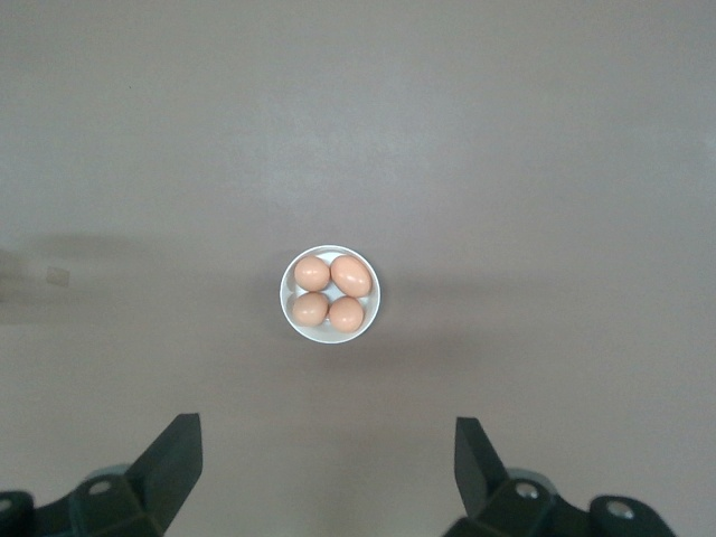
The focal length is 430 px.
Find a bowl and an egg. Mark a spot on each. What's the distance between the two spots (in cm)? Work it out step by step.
Bowl: pixel (324, 332), depth: about 53.0 cm
Egg: pixel (351, 279), depth: about 51.3 cm
Difference across the image: about 7.4 cm
Depth difference = 53.0 - 51.3 = 1.7 cm
Distance = sqrt(difference across the image^2 + depth difference^2) = sqrt(7.4^2 + 1.7^2) = 7.6 cm
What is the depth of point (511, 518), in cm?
9.5
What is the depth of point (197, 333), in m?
0.573
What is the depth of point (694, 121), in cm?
52.5
